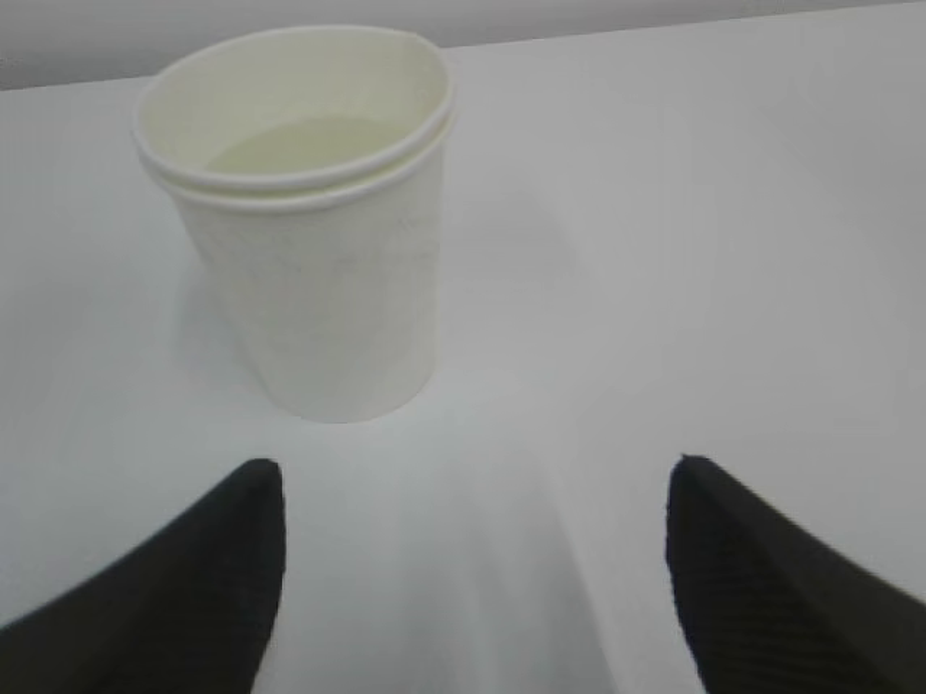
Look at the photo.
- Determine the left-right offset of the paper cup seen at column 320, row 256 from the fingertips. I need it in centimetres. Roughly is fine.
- left: 3 centimeters
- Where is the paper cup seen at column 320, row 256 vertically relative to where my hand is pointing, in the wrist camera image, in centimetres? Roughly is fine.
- up: 3 centimeters
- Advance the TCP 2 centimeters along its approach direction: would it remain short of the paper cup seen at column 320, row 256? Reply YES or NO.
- YES
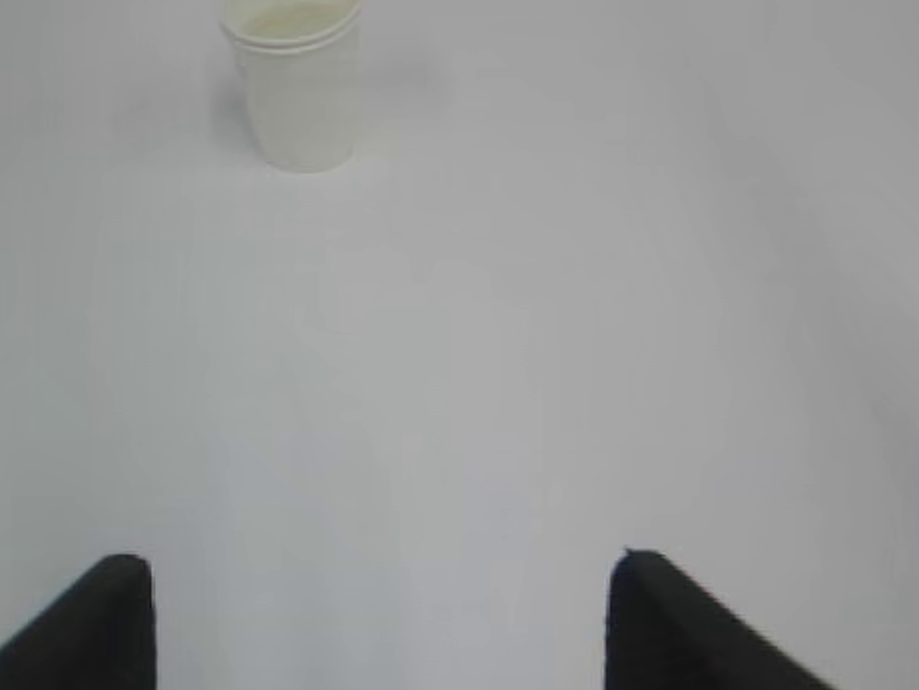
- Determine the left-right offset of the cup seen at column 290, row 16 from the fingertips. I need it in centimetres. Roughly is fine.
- left: 4 centimeters
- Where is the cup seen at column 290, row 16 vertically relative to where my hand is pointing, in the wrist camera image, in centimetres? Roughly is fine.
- up: 6 centimeters
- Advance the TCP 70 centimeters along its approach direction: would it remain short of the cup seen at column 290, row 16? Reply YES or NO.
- NO
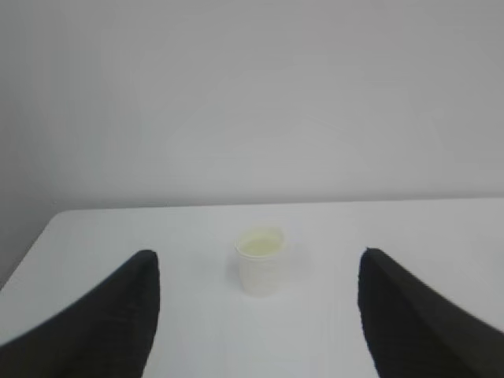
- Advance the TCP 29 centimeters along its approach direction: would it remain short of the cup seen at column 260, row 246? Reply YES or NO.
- YES
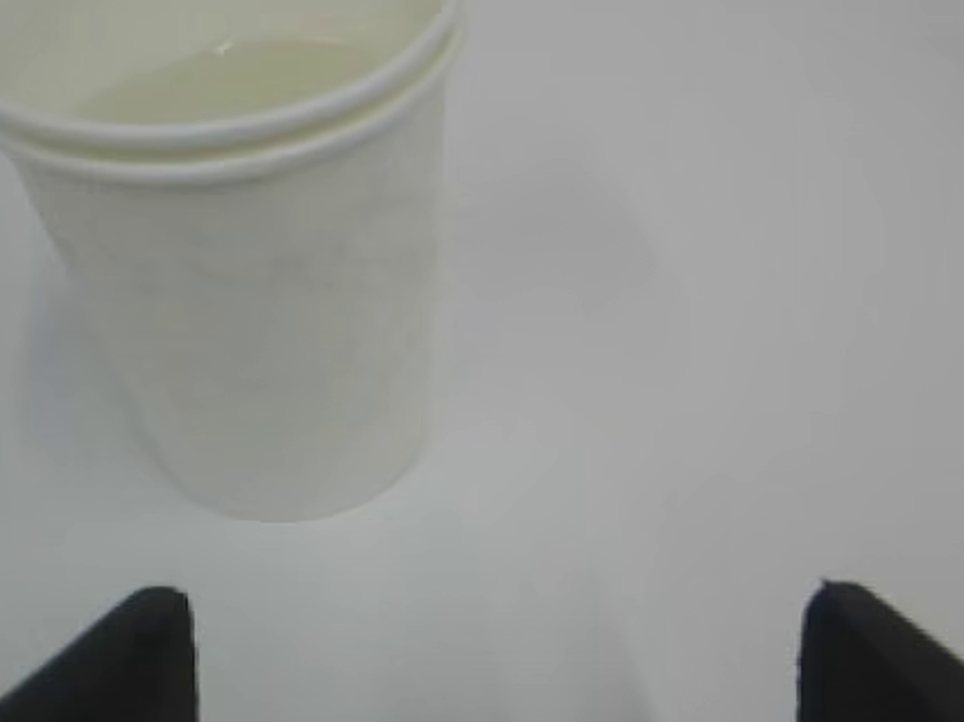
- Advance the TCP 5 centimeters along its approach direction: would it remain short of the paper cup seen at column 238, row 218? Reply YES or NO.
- NO
